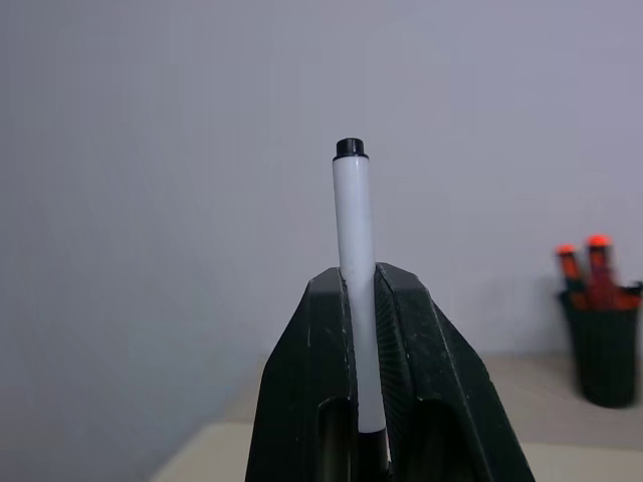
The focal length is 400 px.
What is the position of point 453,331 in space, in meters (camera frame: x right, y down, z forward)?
(0.023, 0.016, 0.070)

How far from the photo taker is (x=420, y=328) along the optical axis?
6.8cm

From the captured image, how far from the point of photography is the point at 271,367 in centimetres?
6.5

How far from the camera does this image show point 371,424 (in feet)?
0.295

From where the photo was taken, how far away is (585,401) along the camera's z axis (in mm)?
443

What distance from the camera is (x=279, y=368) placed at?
0.065 m

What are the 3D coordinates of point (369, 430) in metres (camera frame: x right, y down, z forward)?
(0.010, 0.043, 0.090)

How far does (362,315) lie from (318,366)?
32 millimetres

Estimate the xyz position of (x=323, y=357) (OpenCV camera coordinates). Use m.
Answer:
(0.000, 0.019, 0.064)

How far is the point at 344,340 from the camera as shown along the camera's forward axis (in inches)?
2.64

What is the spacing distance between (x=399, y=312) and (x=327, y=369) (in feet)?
0.060

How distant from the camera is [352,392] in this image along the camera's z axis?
0.200ft

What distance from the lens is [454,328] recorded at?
0.071 metres

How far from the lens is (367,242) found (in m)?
0.097
